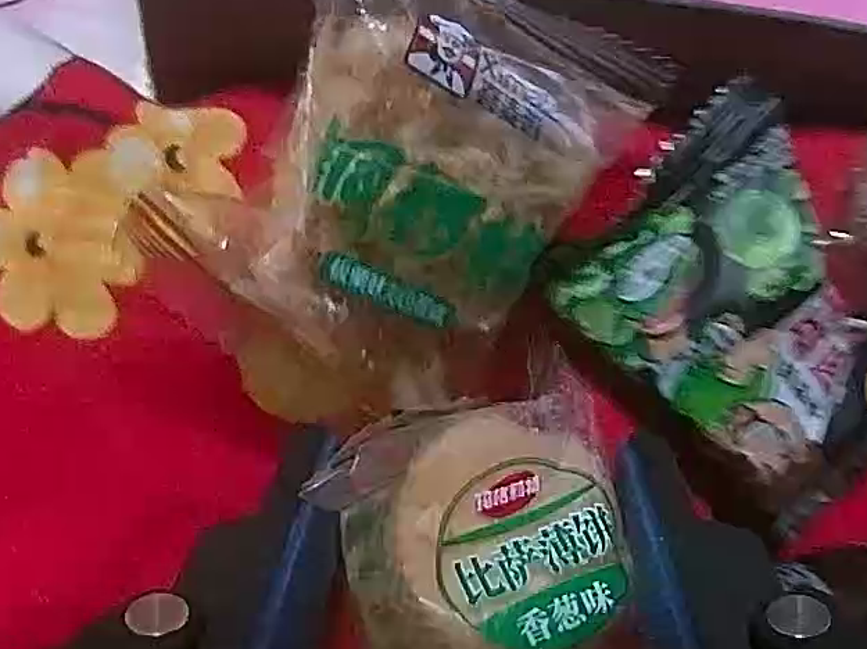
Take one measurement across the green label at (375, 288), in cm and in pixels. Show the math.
Actual size ≈ 1.9 cm
Edge pixels: (318, 261), (451, 323)
Size in pixels = √((451 − 318)² + (323 − 261)²) = 147 px
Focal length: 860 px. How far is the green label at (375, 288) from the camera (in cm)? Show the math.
Distance from the camera = focal length × actual size ÷ size in pixels = 860 × 1.9 ÷ 147 = 11.1 cm
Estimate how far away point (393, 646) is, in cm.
9.9
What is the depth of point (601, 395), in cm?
13.5
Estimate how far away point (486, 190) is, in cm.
10.8
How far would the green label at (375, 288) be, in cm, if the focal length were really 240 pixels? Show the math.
Distance from the camera = focal length × actual size ÷ size in pixels = 240 × 1.9 ÷ 147 = 3.1 cm
